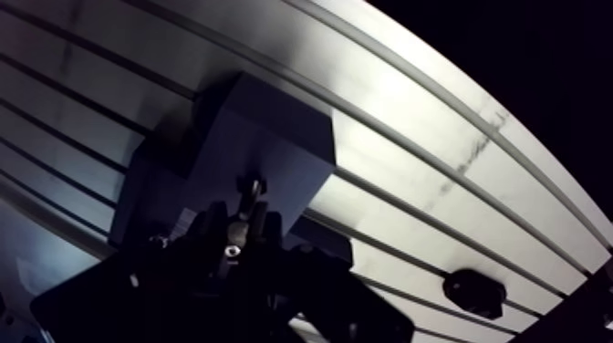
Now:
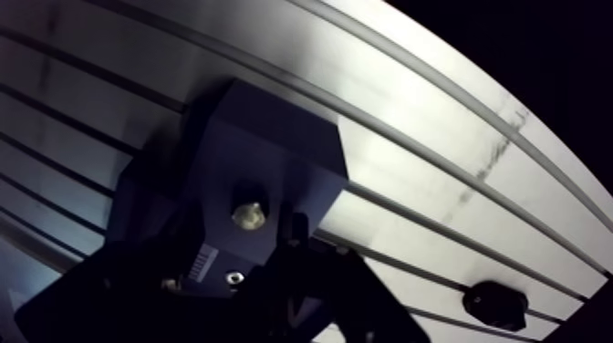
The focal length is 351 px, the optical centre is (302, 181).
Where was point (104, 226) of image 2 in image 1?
[115, 200]
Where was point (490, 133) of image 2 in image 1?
[470, 131]
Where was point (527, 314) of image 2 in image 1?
[505, 304]
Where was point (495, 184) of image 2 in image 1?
[475, 178]
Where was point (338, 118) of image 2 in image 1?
[333, 111]
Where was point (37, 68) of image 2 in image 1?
[59, 53]
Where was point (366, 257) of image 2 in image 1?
[351, 237]
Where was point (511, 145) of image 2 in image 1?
[490, 143]
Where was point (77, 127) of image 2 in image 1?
[95, 107]
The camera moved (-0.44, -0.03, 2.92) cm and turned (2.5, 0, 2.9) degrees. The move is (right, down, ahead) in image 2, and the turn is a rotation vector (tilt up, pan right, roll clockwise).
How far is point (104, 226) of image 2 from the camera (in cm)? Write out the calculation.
Same point in image 1: (115, 200)
Lens distortion: too large to triangulate
Depth by eye ≈ 28.3 cm
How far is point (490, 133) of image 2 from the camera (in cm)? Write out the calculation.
Same point in image 1: (470, 131)
Lens distortion: too large to triangulate
Depth by eye ≈ 23.2 cm
